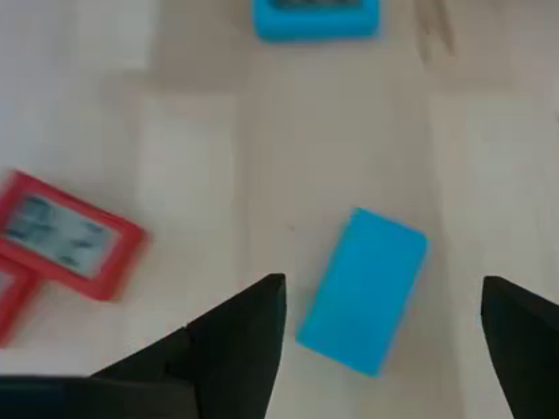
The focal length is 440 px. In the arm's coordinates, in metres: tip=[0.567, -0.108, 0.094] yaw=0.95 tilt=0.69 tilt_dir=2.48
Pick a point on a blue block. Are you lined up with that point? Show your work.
Blue block: pixel (348, 328)
Spot straight below the gripper: (361, 324)
Gap right in the picture ~ -0.005 m
Gap up in the picture ~ -0.001 m
Picture right, in the arm's axes = (cos(yaw), sin(yaw)) = (cos(0.95), sin(0.95)) = (0.582, 0.813)
Picture up, in the arm's axes = (-sin(yaw), cos(yaw)) = (-0.813, 0.582)
Move = gap right * picture right + gap up * picture up = -0.005 * (0.582, 0.813) + (-0.001) * (-0.813, 0.582) = (-0.002, -0.005) m
Goal = tip + move = (0.567, -0.108) + (-0.002, -0.005) = (0.565, -0.113) m
Length of the move = sqrt((-0.002)**2 + (-0.005)**2) = 0.005 m
Lined up (within 0.02 m)? 0.005 < 0.02, so yes
